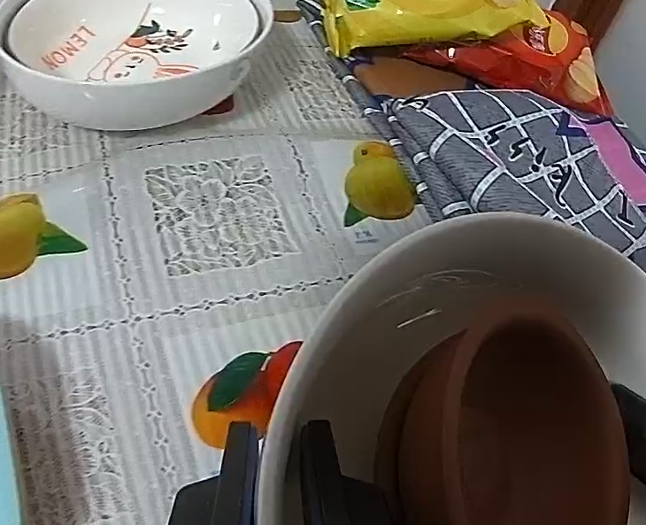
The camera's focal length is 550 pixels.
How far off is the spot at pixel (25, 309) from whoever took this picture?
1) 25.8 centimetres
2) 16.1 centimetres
1) 25.8 centimetres
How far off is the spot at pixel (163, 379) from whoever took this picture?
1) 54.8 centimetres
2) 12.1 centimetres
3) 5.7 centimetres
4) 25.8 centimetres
4) 25.8 centimetres
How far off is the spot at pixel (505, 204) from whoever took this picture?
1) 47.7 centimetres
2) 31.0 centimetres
2) 31.0 centimetres
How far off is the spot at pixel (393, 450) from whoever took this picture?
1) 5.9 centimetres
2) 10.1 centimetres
2) 10.1 centimetres
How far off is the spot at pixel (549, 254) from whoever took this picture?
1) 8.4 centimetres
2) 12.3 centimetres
2) 12.3 centimetres
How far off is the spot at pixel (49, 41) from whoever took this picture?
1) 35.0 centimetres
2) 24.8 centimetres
1) 35.0 centimetres
